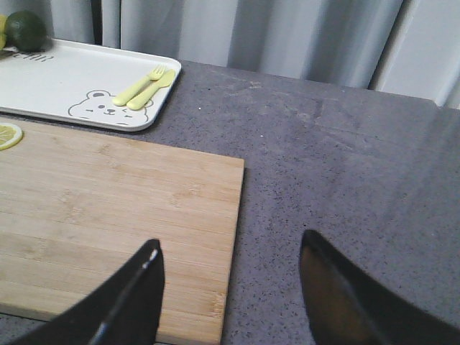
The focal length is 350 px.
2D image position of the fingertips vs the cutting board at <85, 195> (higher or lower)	lower
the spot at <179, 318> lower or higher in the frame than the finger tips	lower
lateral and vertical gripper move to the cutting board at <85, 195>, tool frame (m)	left 0.154, down 0.091
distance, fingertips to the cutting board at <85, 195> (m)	0.298
